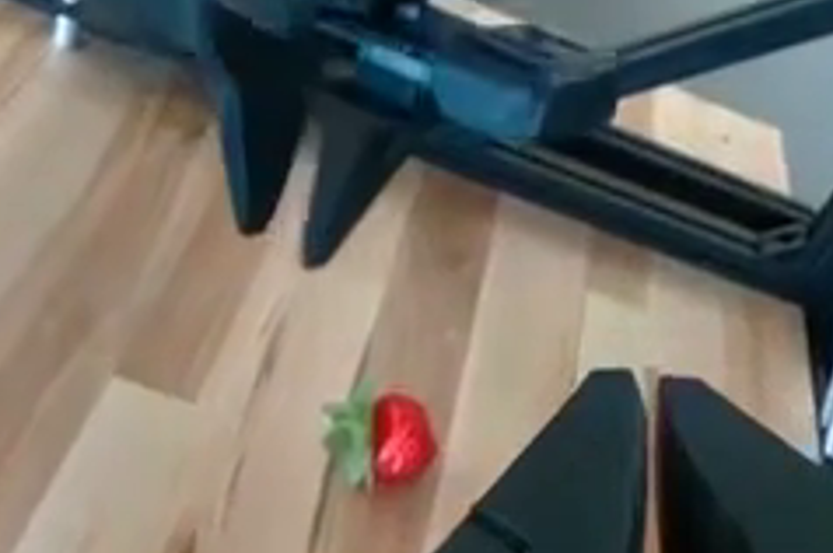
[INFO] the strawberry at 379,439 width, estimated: 4 cm
